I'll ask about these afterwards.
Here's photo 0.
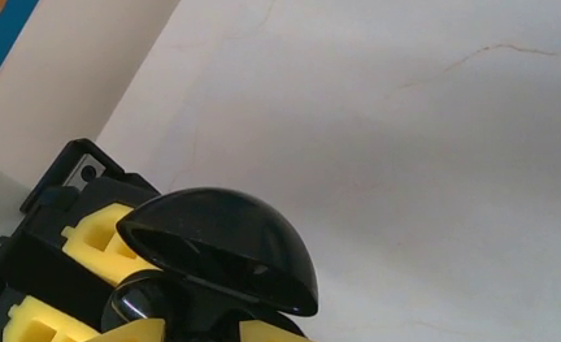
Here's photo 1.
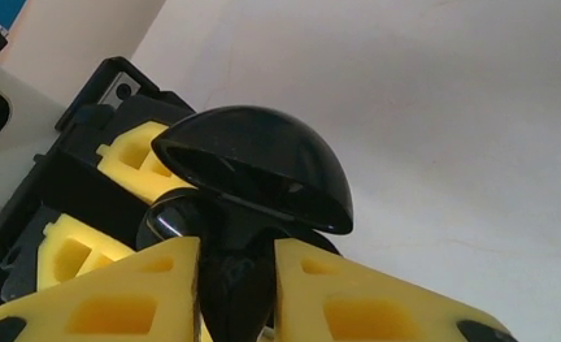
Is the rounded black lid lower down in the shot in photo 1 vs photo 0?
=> no
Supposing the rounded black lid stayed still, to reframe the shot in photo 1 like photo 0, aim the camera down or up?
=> up
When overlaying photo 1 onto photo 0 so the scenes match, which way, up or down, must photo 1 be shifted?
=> down
